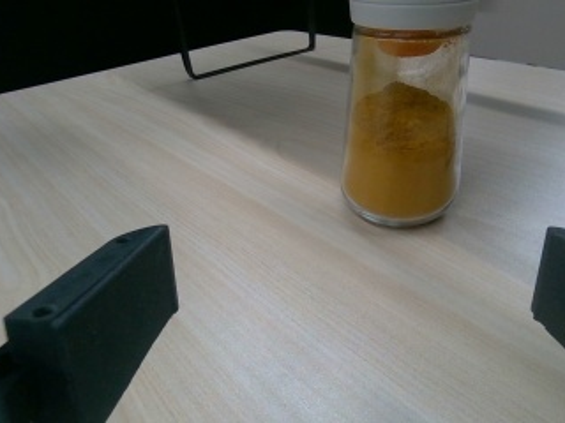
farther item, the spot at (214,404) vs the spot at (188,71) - the spot at (188,71)
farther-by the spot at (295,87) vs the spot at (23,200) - 16.9 cm
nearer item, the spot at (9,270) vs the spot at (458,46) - the spot at (458,46)
